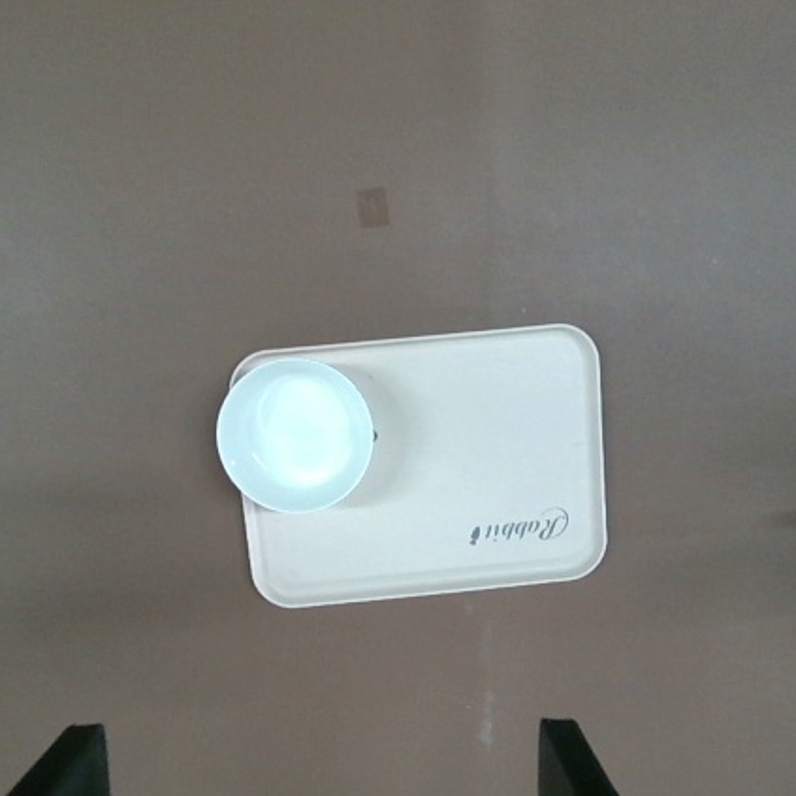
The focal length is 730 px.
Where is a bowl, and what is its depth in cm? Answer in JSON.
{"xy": [294, 424], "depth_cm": 59.0}
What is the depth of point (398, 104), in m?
0.57
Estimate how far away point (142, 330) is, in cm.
59.1
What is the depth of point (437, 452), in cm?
61.6
